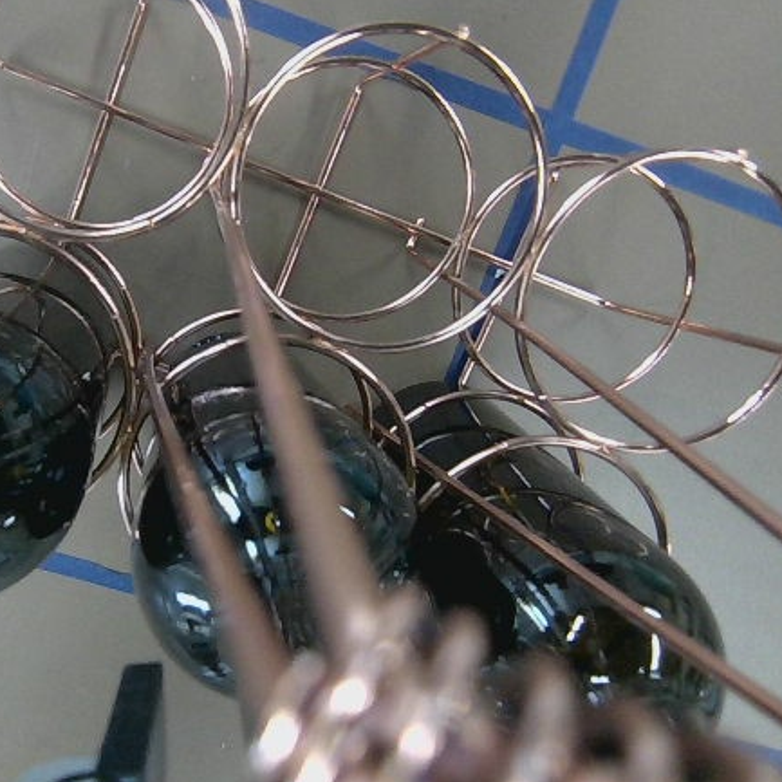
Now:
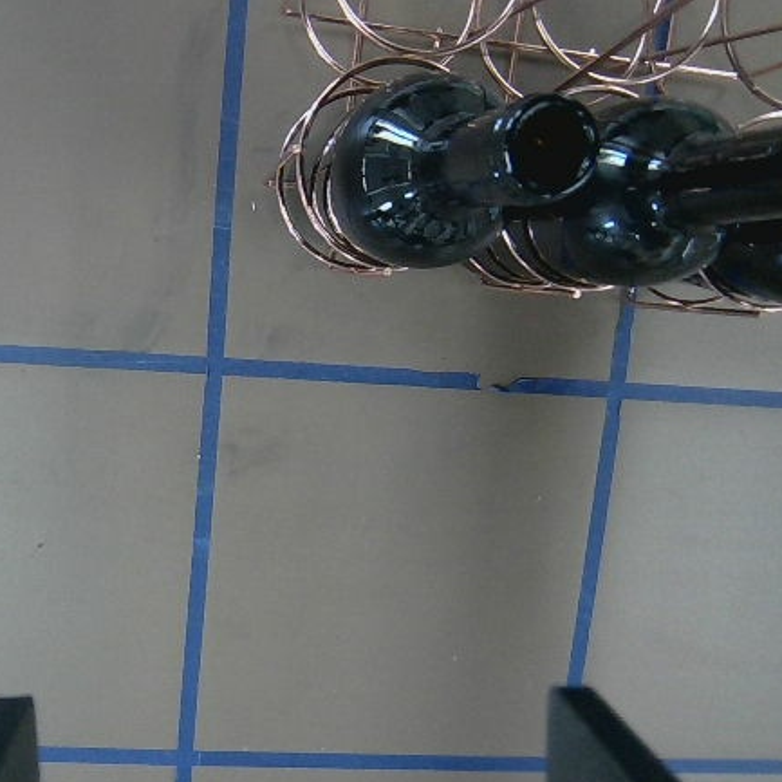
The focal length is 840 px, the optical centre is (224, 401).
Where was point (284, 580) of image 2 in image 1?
out of view
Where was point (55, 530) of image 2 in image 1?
out of view
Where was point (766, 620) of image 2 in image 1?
out of view
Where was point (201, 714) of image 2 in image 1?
out of view
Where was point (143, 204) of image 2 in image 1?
out of view
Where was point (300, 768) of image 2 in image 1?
out of view
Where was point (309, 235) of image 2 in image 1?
out of view
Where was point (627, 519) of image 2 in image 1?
out of view
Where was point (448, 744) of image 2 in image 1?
out of view
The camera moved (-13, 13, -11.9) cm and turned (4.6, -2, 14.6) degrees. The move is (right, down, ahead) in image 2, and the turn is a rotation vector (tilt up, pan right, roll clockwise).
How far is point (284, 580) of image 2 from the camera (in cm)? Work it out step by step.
In image 1: out of view, so can't triangulate
Depth ≈ 49.8 cm
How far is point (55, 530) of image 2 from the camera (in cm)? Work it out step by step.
In image 1: out of view, so can't triangulate
Depth ≈ 48.3 cm
